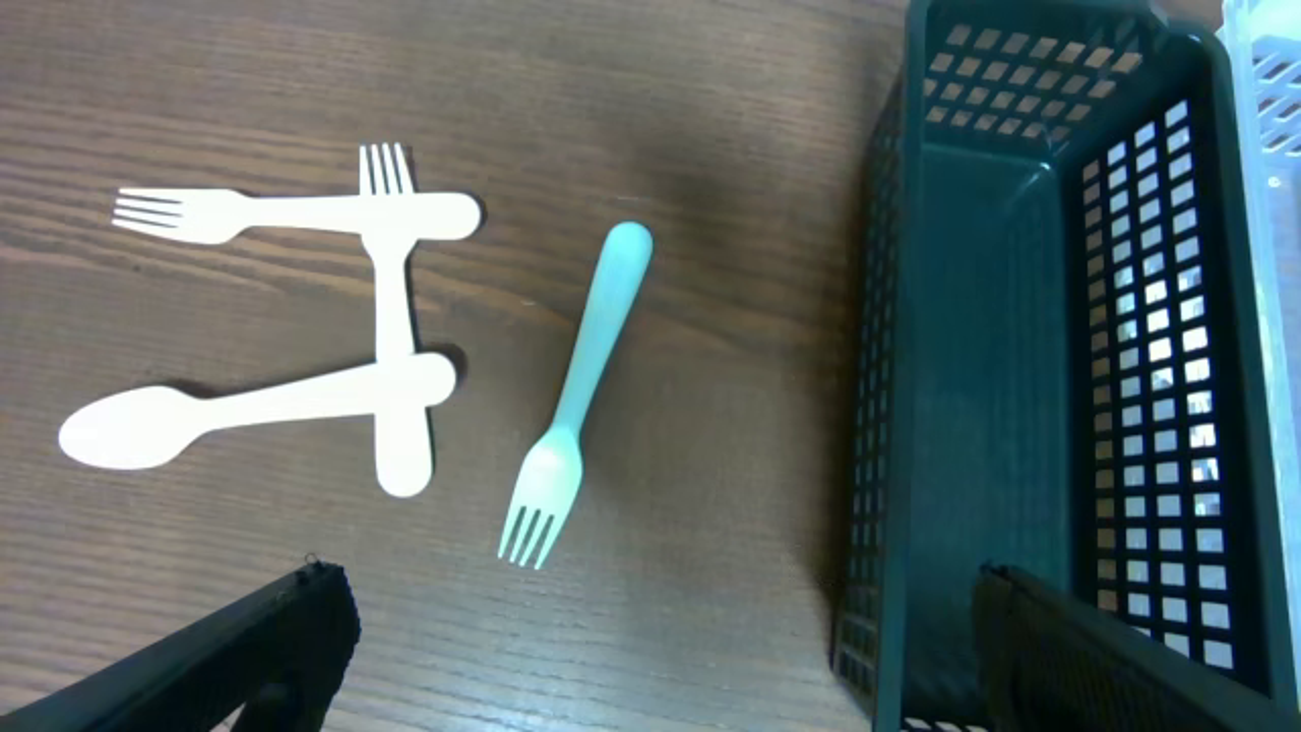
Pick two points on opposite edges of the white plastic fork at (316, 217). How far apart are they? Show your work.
Physical size ≈ 16.8 cm
Endpoints: (114, 214), (480, 221)
Size in the image = √((480 − 114)² + (221 − 214)²) = 366 px
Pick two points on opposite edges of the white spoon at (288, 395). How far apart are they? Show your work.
Physical size ≈ 15.9 cm
Endpoints: (62, 446), (447, 361)
Size in the image = √((447 − 62)² + (446 − 361)²) = 394 px
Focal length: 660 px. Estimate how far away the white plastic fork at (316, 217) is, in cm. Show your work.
Distance = focal length × physical size ÷ size in the image = 660 × 16.8 ÷ 366 = 30.3 cm
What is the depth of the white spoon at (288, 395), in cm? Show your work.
Distance = focal length × physical size ÷ size in the image = 660 × 15.9 ÷ 394 = 26.6 cm
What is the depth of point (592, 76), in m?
0.34
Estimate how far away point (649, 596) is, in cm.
27.5
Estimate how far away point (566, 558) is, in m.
0.28
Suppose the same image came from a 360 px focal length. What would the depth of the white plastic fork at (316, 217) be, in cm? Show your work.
Distance = focal length × physical size ÷ size in the image = 360 × 16.8 ÷ 366 = 16.5 cm
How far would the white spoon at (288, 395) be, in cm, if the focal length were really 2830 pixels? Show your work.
Distance = focal length × physical size ÷ size in the image = 2830 × 15.9 ÷ 394 = 114.2 cm
